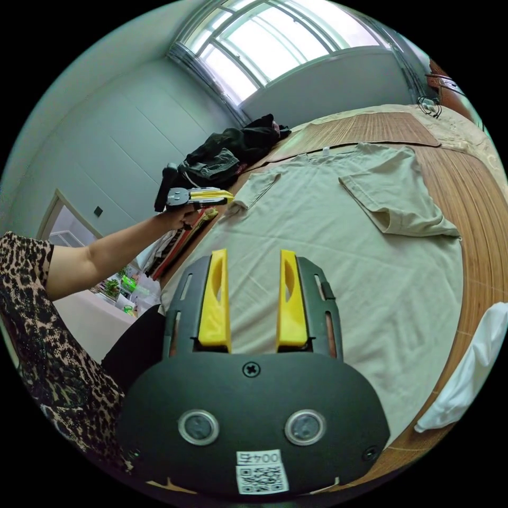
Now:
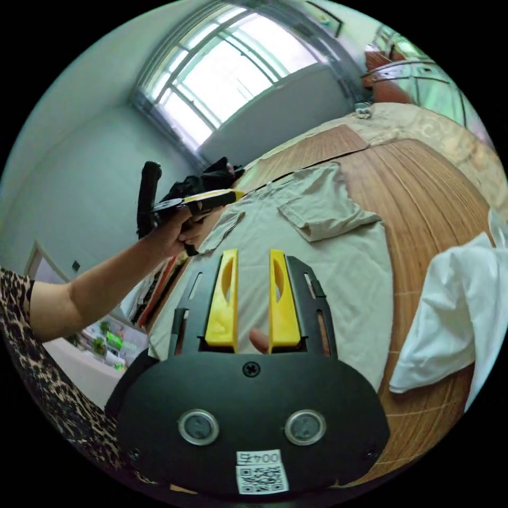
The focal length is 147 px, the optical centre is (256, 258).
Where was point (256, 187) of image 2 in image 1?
[308, 150]
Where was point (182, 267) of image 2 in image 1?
[210, 223]
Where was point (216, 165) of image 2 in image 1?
[260, 121]
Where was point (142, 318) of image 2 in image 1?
[157, 272]
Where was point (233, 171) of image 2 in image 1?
[279, 130]
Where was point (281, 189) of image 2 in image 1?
[342, 158]
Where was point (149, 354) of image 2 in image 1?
[159, 311]
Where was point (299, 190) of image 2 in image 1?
[366, 165]
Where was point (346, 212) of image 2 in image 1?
[426, 212]
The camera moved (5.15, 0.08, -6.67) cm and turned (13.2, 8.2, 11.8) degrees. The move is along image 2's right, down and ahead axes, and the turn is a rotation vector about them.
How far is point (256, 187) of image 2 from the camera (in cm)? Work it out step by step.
Same point in image 1: (308, 150)
Lens distortion: too large to triangulate
Depth by eye: about 68.4 cm
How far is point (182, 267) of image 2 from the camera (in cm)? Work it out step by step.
Same point in image 1: (210, 223)
Lens distortion: small
Without the rotation = (210, 223) rotated by (-13.2, -8.2, -11.8) degrees = (184, 269)
Shift in x = 184 - 182 = 2 px, too small to triangulate
Depth by eye: about 65.0 cm
